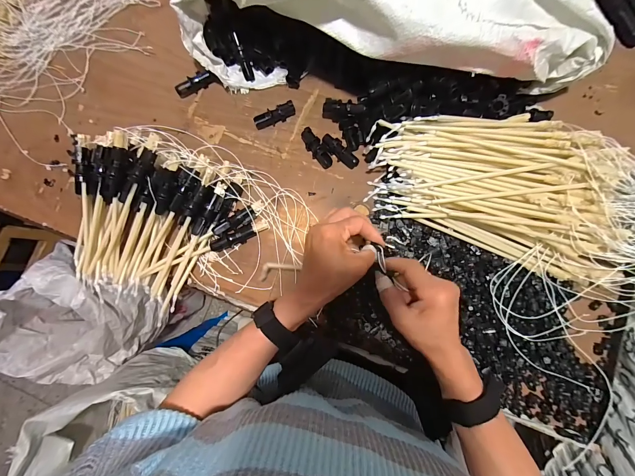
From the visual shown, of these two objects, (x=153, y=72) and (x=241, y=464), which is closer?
(x=241, y=464)

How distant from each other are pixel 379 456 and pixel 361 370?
0.168 meters

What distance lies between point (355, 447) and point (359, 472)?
0.018m

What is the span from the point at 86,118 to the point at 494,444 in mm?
728

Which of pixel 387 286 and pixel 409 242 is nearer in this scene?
pixel 387 286

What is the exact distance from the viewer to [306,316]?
29.7 cm

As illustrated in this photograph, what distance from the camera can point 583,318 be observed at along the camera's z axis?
38.3cm

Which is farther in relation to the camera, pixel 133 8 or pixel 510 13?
pixel 133 8

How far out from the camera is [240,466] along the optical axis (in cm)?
18.8

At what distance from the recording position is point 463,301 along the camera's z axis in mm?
388

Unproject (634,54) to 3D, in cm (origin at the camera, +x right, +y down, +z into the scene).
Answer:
(47.3, -27.4, 43.0)

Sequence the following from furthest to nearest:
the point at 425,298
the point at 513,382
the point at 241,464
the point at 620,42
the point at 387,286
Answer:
the point at 620,42, the point at 513,382, the point at 387,286, the point at 425,298, the point at 241,464

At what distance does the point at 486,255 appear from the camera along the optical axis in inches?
15.93

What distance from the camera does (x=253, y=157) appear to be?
464 millimetres

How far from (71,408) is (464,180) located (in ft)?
2.439

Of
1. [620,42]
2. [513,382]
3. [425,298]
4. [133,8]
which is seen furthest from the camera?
[133,8]

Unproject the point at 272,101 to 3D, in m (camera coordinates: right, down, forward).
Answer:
(-0.075, -0.227, 0.479)

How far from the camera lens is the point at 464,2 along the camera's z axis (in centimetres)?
31.8

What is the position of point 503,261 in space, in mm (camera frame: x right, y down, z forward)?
(260, 33, 402)

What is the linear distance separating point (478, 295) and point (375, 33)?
0.352 m

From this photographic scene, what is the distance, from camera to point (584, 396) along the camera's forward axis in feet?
1.203

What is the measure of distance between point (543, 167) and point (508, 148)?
0.047 meters

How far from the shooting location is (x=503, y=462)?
10.69 inches
